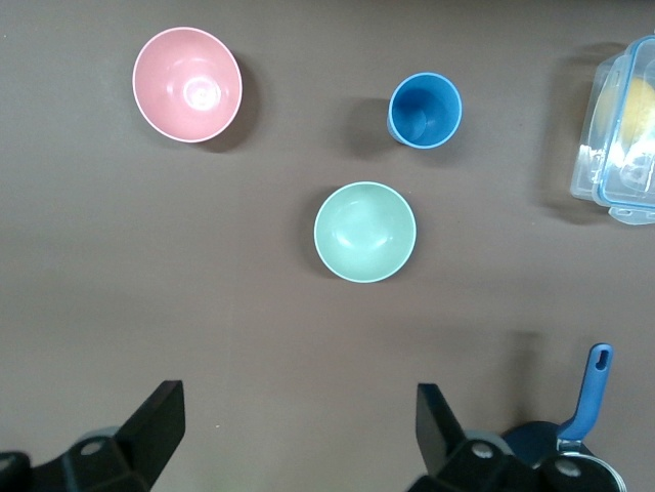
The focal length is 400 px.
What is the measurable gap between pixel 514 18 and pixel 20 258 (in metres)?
0.778

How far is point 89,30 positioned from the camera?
1.724 ft

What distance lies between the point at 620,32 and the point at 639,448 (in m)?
0.642

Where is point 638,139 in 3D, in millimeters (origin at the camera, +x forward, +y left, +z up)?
(507, -398, 139)

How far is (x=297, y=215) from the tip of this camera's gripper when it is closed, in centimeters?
42.6

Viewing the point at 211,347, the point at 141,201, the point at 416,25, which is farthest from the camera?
the point at 211,347

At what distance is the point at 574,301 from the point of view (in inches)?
23.67

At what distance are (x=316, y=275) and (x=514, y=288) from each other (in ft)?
0.982

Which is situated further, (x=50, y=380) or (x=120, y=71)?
(x=50, y=380)

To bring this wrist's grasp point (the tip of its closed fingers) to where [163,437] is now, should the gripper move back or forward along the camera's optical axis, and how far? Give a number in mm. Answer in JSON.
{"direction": "back", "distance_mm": 33}

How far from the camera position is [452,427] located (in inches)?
4.56

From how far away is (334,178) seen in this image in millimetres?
566

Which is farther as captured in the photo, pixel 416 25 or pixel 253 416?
pixel 253 416

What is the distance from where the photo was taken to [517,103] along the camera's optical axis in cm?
54.8

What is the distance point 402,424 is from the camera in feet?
2.089

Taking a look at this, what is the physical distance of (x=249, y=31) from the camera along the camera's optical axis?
52.7 cm

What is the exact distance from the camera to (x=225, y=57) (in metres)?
0.494

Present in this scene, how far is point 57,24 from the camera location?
52.4cm

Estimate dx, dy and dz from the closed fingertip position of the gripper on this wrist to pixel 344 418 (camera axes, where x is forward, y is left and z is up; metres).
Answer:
(0.470, -0.034, -0.215)

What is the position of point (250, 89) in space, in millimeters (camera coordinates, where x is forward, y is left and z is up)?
(541, 110, 216)

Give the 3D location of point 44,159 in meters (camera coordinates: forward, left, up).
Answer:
(0.555, 0.404, 0.125)

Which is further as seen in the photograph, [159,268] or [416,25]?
[159,268]

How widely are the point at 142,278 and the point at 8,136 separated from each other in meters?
0.266

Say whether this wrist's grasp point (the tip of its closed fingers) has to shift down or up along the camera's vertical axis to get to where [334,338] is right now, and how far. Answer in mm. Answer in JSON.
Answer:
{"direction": "down", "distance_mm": 80}

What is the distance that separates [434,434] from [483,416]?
598mm

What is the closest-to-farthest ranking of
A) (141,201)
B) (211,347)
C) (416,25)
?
(416,25) → (141,201) → (211,347)

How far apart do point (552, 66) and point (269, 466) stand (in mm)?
741
